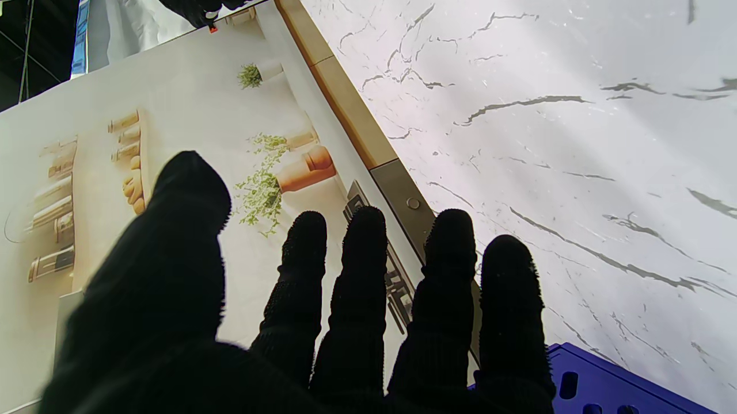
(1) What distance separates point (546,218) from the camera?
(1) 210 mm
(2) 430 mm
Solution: 1
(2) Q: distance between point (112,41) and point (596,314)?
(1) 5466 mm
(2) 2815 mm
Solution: 2
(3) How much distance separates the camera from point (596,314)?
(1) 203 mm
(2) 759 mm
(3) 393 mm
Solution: 1
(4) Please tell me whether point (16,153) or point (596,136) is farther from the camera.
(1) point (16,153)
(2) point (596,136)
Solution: 1
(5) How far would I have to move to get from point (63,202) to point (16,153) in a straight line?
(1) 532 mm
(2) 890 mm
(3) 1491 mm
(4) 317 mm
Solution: 4
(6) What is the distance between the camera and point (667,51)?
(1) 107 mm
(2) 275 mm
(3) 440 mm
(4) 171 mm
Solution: 1
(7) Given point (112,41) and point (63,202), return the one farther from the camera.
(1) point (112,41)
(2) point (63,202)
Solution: 1
